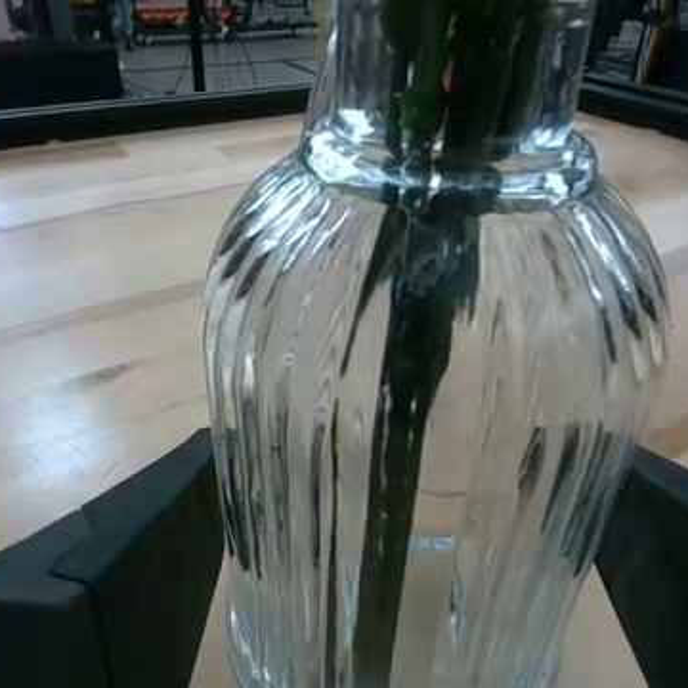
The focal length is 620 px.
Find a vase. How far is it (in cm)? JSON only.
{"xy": [434, 295], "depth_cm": 6.8}
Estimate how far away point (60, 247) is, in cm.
26.0
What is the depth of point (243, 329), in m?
0.076
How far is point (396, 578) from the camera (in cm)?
8.2
